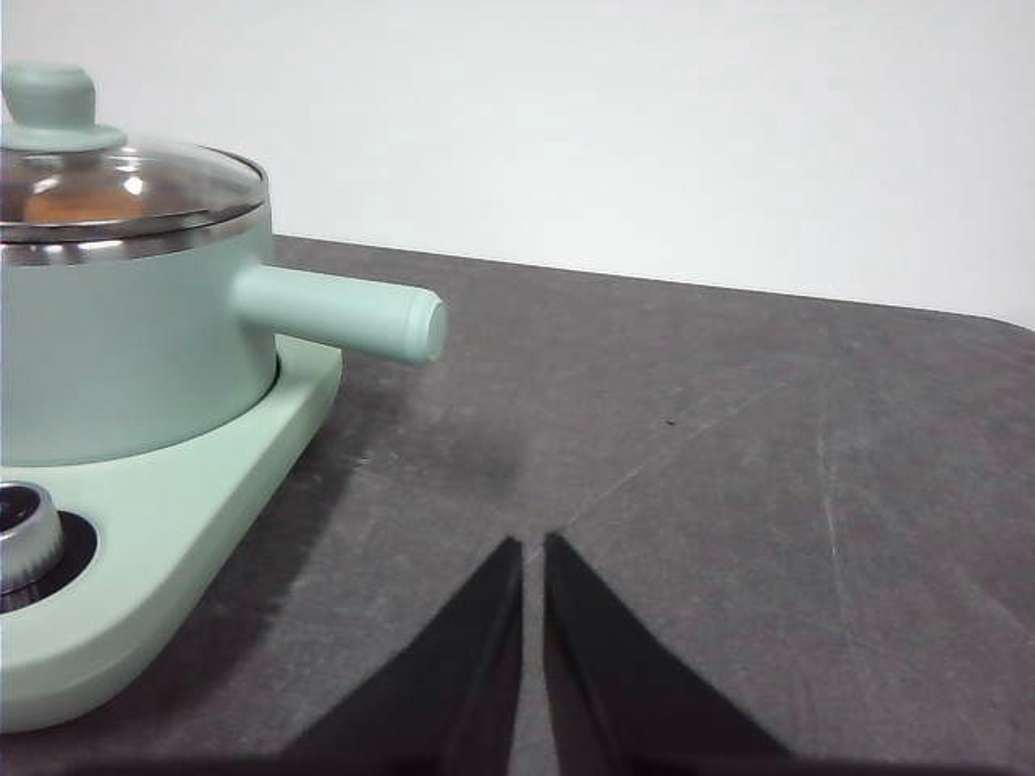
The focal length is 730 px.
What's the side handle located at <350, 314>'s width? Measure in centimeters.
2.9 centimeters
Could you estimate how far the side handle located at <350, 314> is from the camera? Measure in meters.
0.292 meters
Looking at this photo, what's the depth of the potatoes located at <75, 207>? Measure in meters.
0.256 meters
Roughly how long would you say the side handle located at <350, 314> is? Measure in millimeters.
86 millimeters
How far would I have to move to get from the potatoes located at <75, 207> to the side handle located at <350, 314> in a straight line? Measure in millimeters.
100 millimeters
